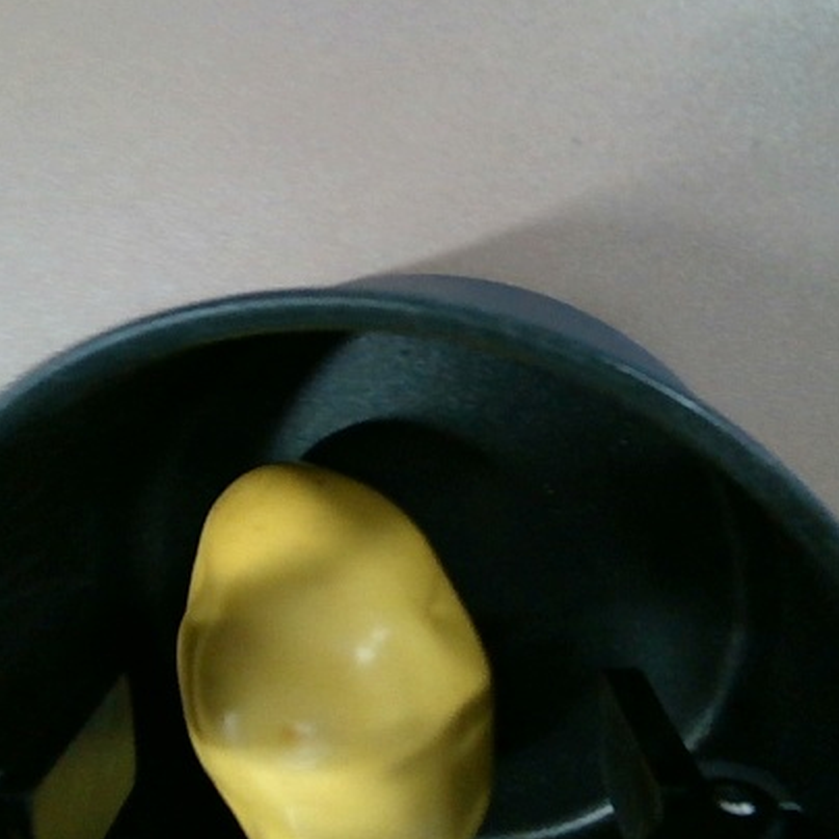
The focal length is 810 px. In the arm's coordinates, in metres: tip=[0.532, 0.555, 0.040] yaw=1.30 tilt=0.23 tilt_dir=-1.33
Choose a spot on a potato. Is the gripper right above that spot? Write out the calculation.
Potato: pixel (335, 673)
Spot straight below the gripper: (367, 686)
Offset right in the image ≈ -0.003 m
Offset up in the image ≈ 0.011 m
Image right, in the arm's axes = (cos(yaw), sin(yaw)) = (cos(1.30), sin(1.30)) = (0.267, 0.964)
Image up, in the arm's axes = (-sin(yaw), cos(yaw)) = (-0.964, 0.267)
Move = offset right × image right + offset up × image up = -0.003 × (0.267, 0.964) + 0.011 × (-0.964, 0.267) = (-0.011, 0.000) m
Target = tip + move = (0.532, 0.555) + (-0.011, 0.000) = (0.521, 0.555) m
Distance to move = √((-0.011)² + 0.000²) = 0.011 m
Lined up (within 0.02 m)? 0.011 < 0.02, so yes
